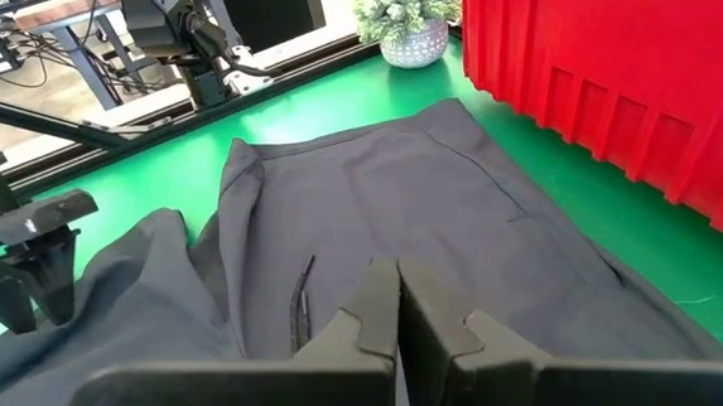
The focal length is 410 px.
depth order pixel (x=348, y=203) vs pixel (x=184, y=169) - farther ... pixel (x=184, y=169)
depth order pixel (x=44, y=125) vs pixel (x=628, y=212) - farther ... pixel (x=44, y=125)
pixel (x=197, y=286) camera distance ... 30.9 cm
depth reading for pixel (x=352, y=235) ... 35.3 cm
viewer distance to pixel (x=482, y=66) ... 42.3 cm
